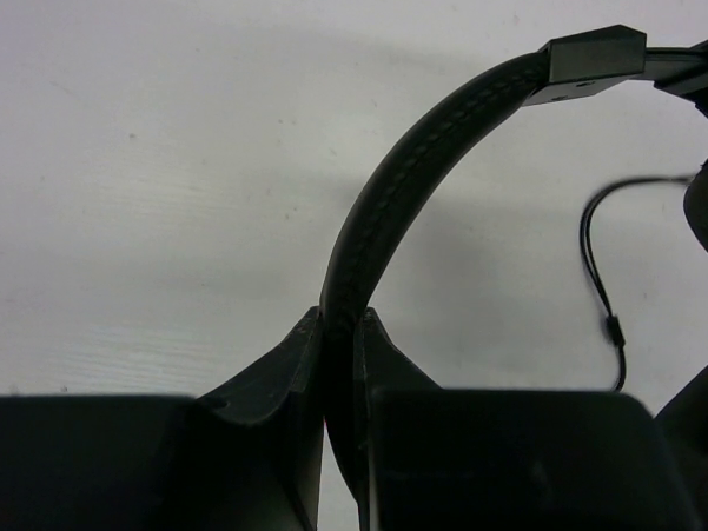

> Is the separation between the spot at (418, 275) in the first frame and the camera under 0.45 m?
Yes.
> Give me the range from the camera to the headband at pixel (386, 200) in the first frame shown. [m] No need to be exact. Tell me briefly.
I'd estimate 0.10 m.
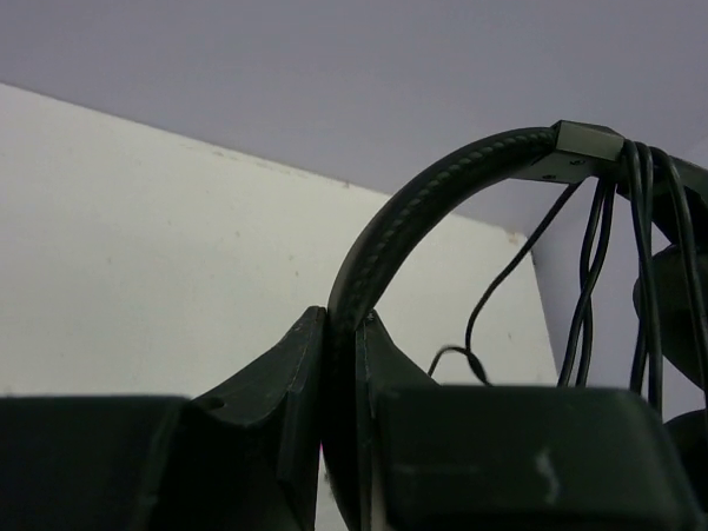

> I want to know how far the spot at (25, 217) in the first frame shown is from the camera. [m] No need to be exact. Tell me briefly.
0.27 m, roughly.
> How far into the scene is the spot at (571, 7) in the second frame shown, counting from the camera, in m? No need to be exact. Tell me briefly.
About 0.57 m from the camera.
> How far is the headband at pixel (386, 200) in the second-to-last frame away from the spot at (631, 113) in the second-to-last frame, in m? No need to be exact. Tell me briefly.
About 0.29 m.
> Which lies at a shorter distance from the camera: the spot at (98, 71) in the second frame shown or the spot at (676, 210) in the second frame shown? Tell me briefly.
Pretty sure it's the spot at (676, 210) in the second frame shown.
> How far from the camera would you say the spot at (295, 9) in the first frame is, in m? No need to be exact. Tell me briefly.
Maybe 0.28 m.
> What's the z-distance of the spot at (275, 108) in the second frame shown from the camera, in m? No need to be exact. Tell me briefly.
Roughly 0.70 m.
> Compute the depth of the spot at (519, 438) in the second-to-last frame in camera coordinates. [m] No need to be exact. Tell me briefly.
The spot at (519, 438) in the second-to-last frame sits about 0.03 m away.
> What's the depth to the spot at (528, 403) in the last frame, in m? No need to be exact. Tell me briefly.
The depth is 0.03 m.
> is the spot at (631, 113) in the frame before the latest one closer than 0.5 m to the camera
Yes.
